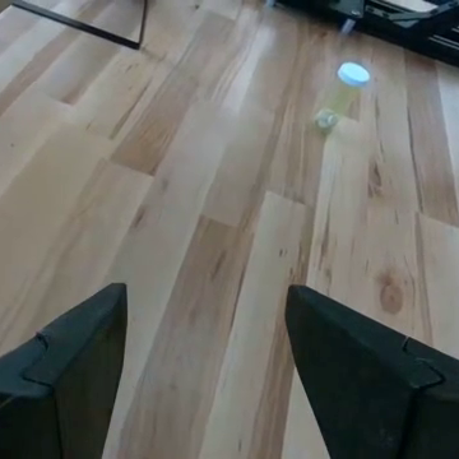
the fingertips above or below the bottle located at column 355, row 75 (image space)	below
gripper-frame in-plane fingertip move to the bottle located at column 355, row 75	141 millimetres right, 62 millimetres up
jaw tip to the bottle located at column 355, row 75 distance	320 millimetres
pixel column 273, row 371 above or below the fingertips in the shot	below
